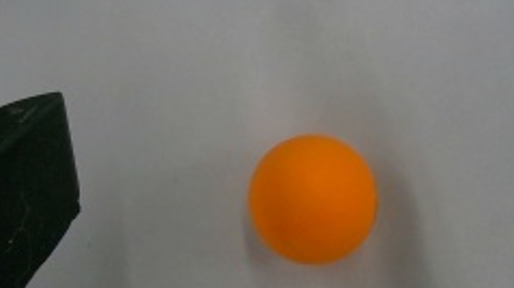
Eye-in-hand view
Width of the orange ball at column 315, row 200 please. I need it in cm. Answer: 3.8cm.
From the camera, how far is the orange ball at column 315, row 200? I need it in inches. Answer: 5.1in.
